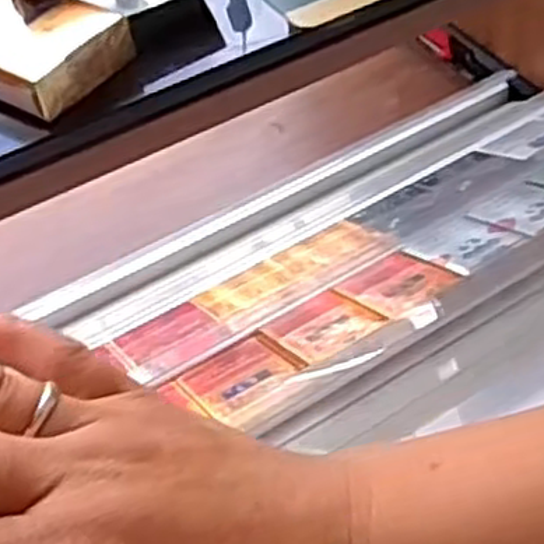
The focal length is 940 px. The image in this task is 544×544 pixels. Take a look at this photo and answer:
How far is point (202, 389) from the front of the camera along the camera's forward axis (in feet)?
1.780

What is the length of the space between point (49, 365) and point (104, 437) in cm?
3.1

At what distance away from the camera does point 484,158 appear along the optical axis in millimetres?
752

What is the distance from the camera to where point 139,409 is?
0.830ft

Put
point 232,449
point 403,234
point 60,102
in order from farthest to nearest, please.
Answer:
point 403,234 → point 60,102 → point 232,449

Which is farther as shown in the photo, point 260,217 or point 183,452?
point 260,217

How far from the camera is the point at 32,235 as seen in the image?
0.906m

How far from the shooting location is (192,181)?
3.107 ft

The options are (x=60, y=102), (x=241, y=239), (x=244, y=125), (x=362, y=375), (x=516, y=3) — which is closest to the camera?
(x=60, y=102)

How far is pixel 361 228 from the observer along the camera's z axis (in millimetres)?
693

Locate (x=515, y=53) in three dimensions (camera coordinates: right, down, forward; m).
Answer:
(0.241, -0.217, 0.911)

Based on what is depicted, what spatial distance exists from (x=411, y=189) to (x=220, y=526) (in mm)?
542

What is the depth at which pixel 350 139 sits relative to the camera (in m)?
0.989

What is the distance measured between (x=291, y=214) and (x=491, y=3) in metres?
0.327

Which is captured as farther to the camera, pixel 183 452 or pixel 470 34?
pixel 470 34

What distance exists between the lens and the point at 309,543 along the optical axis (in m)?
0.237

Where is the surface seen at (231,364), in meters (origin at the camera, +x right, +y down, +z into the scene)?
(-0.023, 0.054, 0.555)

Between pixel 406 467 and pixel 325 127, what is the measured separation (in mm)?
762

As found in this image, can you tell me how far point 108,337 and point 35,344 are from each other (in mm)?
403

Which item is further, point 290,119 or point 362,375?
point 290,119

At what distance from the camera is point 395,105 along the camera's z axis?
39.60 inches

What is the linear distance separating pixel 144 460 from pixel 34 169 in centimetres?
20.3

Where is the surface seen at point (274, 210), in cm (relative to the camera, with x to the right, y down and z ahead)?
(0.3, -5.2, 78.5)
